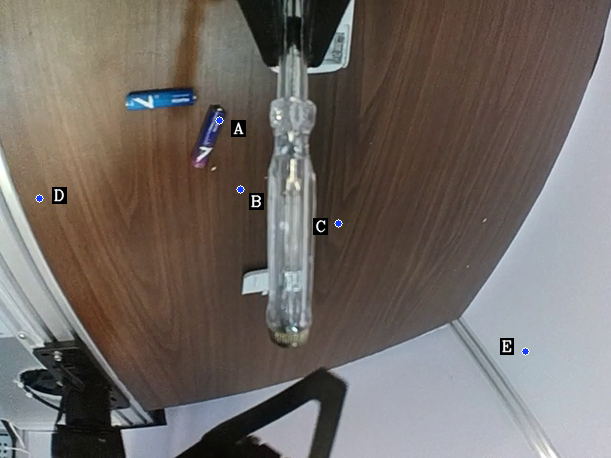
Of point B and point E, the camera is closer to point B.
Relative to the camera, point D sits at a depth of 182 mm.
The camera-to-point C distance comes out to 312 mm.
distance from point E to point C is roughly 582 mm
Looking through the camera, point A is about 196 mm away.
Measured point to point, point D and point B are 158 mm apart.
